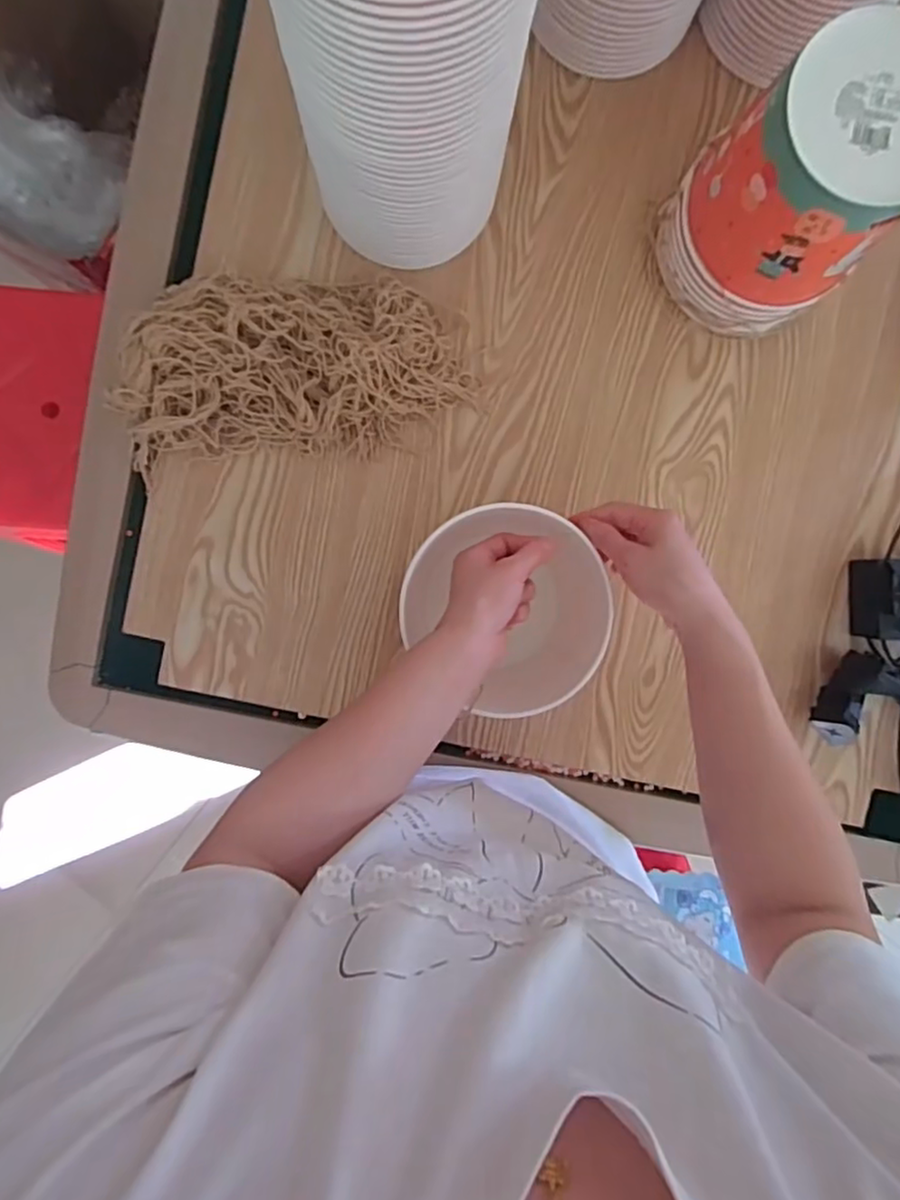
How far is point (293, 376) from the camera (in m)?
0.547
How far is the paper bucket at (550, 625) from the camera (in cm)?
56.5
